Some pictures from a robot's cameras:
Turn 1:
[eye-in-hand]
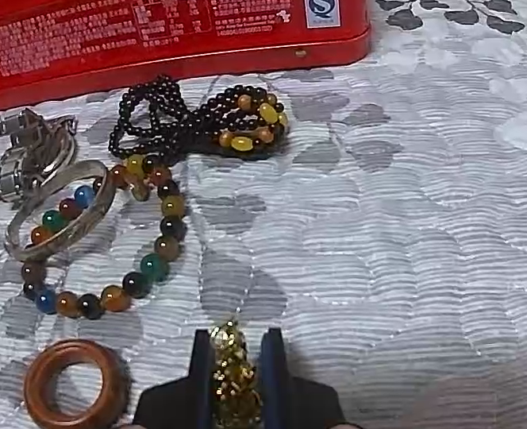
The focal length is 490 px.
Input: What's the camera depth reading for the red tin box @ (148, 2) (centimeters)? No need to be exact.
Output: 20 centimetres
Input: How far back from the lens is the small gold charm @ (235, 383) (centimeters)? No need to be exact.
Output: 11 centimetres
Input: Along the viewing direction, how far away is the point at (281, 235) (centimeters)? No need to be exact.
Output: 15 centimetres
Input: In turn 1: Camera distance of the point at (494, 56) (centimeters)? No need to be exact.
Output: 21 centimetres
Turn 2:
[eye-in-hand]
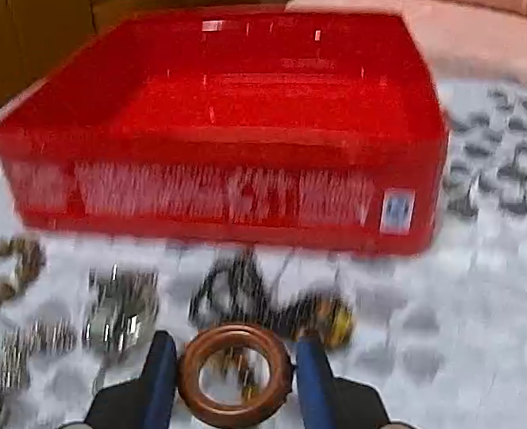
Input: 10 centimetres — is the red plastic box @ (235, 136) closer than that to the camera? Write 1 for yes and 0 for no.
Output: 0
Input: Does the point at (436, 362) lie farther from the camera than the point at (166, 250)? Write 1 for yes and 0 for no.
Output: 0
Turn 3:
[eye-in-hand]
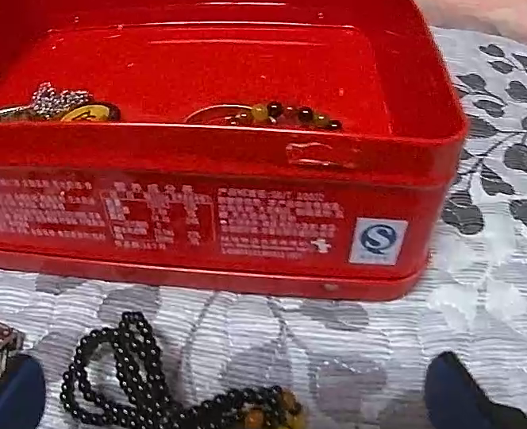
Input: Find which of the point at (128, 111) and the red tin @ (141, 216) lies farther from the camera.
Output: the point at (128, 111)
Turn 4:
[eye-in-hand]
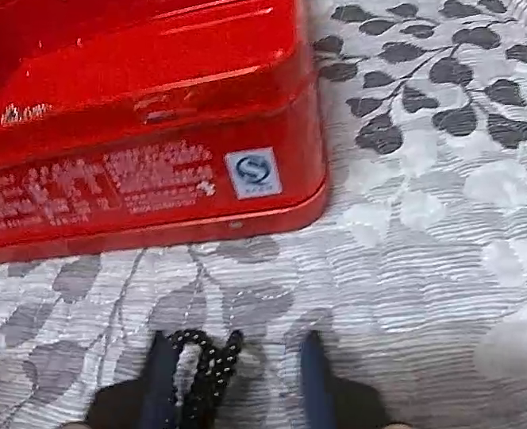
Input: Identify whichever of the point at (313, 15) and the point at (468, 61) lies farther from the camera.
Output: the point at (313, 15)
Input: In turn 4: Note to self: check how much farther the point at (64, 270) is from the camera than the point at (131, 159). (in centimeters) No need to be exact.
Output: 4 centimetres
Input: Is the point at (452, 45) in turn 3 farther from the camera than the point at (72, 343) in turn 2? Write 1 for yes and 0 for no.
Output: 1
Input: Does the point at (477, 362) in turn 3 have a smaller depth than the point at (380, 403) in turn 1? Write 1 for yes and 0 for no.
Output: 0
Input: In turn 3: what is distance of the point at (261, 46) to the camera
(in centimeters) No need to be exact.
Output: 30 centimetres
